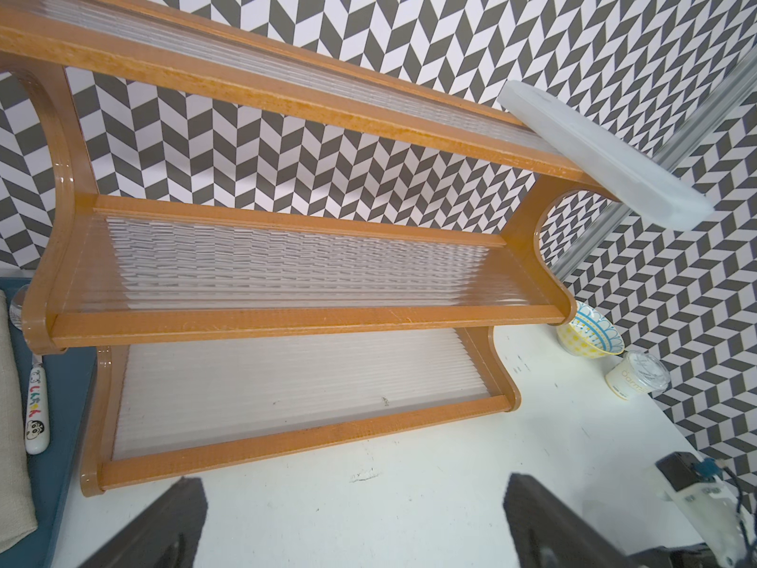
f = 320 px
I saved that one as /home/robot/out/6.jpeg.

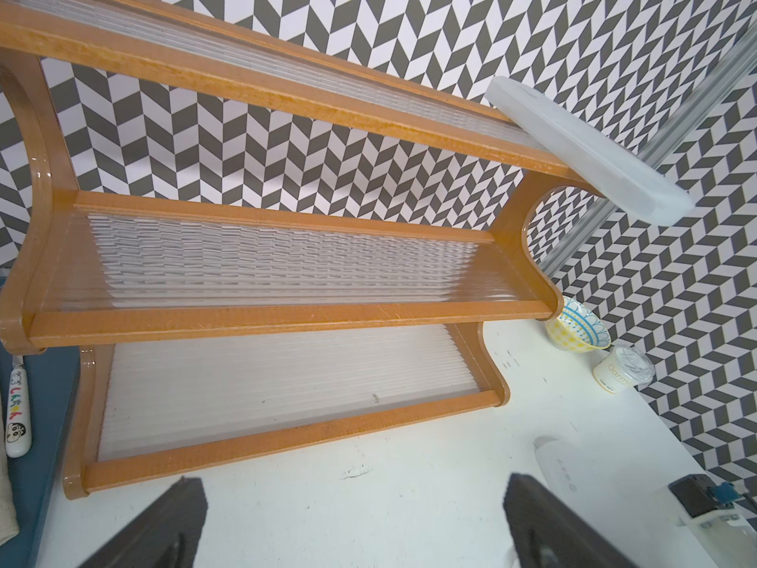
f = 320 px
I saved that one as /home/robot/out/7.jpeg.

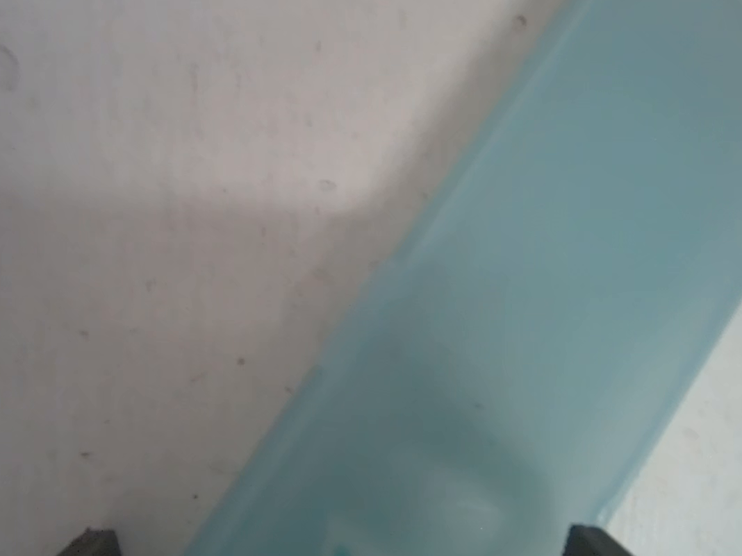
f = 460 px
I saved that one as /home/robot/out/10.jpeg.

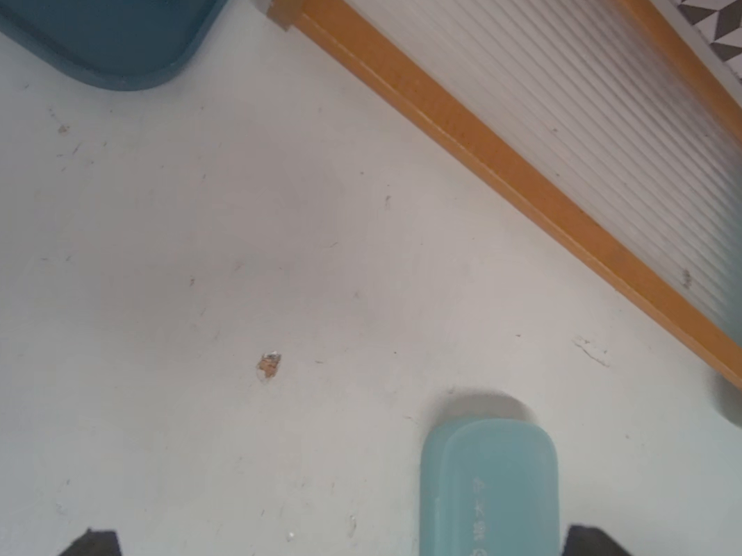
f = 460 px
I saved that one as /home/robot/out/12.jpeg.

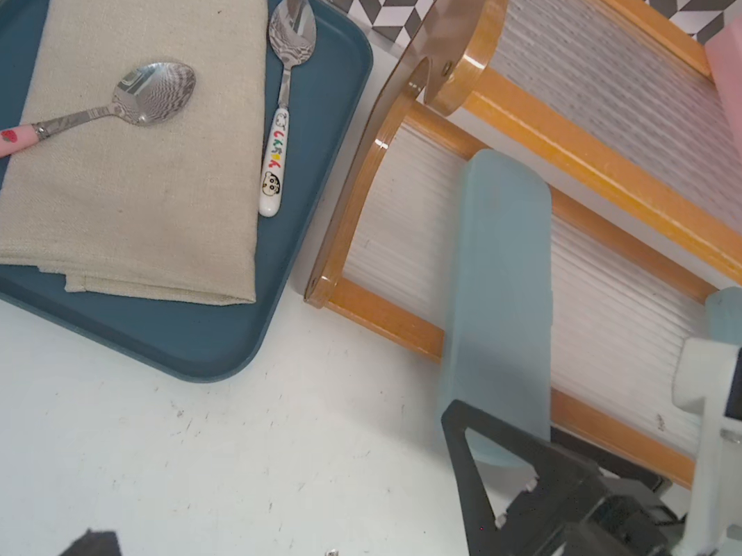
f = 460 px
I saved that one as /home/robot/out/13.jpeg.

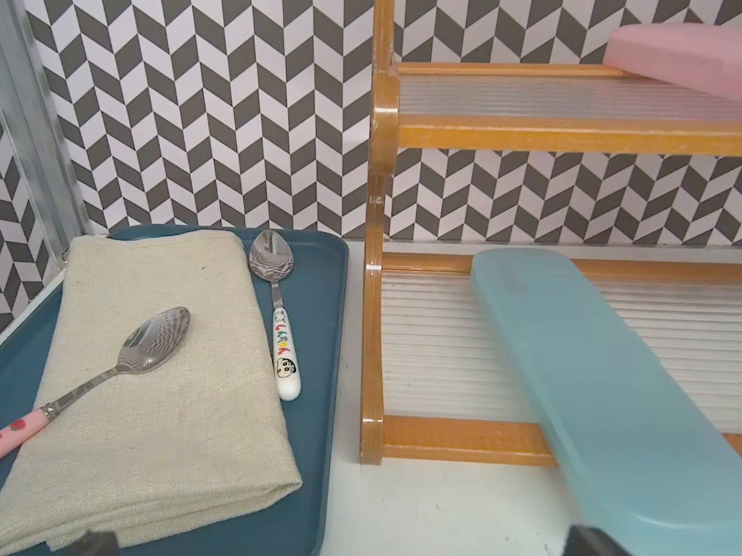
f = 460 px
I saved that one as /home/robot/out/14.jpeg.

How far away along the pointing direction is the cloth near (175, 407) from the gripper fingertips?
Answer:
0.153 m
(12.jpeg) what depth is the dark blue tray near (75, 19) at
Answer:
0.185 m
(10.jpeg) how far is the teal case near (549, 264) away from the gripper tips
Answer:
0.083 m
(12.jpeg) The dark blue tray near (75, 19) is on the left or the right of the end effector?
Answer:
left
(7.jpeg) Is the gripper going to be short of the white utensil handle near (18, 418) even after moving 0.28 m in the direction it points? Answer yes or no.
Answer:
no
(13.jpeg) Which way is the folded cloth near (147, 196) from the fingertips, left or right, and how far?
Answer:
left 0.109 m
